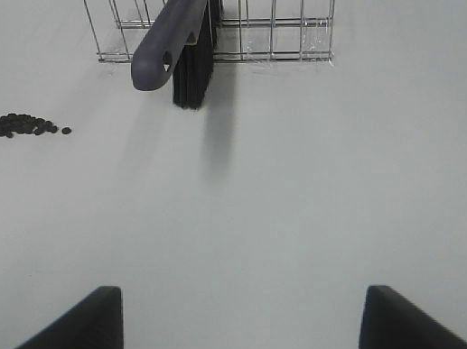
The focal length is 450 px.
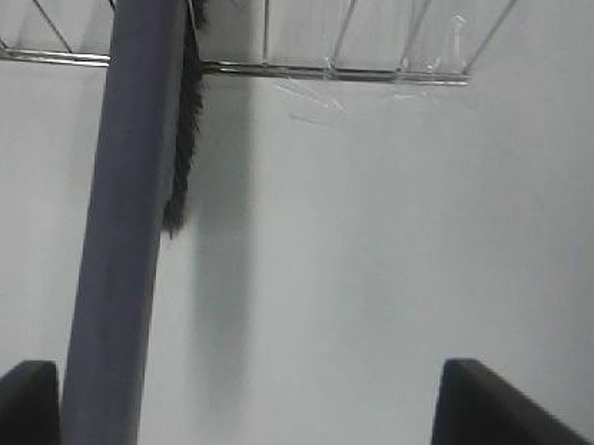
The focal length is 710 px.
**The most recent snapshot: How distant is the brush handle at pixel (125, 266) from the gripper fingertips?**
157 mm.

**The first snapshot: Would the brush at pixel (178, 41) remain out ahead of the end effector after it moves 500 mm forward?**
No.

